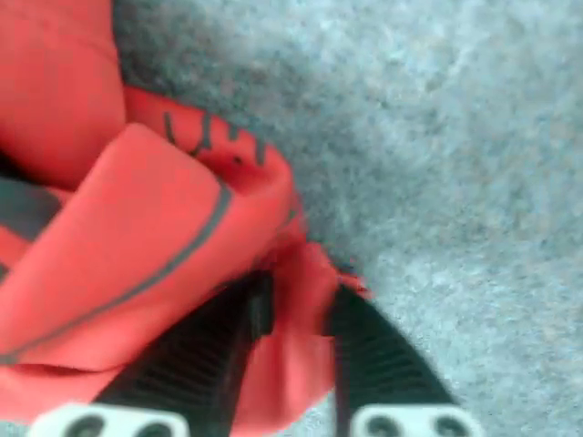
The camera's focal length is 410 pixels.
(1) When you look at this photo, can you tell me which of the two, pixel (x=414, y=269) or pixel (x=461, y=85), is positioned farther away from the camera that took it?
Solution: pixel (x=414, y=269)
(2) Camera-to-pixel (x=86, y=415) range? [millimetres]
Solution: 71 millimetres
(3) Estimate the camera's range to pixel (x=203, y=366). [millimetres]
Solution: 91 millimetres
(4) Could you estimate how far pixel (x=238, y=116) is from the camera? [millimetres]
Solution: 108 millimetres
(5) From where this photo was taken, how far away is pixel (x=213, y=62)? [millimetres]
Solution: 100 millimetres
